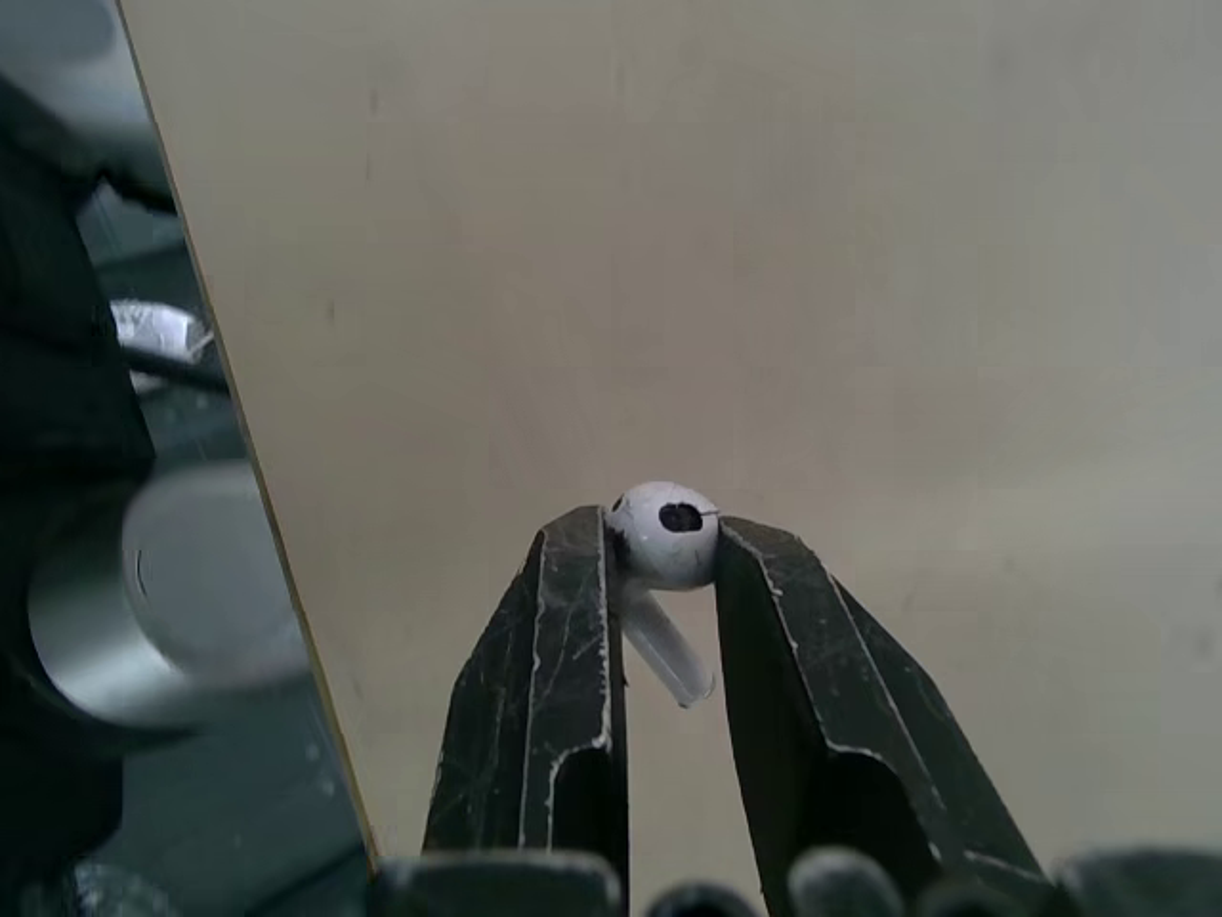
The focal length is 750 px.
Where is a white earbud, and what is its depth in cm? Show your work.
Position in the image: (663, 524)
Endpoints: (663, 482), (663, 682)
Apparent size = 682 - 482 = 200 px
True size ≈ 2.7 cm
Distance from the camera = focal length × true size / apparent size = 750 × 2.7 / 200 = 10.1 cm
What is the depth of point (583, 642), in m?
0.067
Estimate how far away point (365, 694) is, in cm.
11.6
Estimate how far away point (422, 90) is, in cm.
13.7
